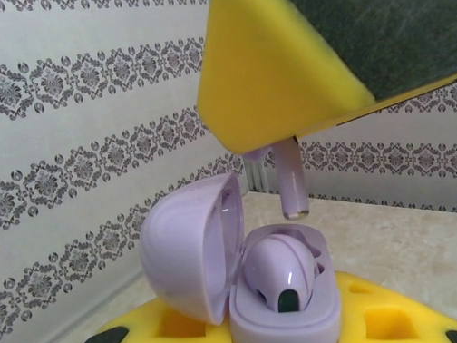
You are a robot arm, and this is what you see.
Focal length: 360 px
The lid near (191, 235) stays where it is. Does the purple earbud near (280, 269) need to be moved left or right to reach it? Answer: left
Does the purple earbud near (280, 269) measure narrower than 3cm? Answer: Yes.
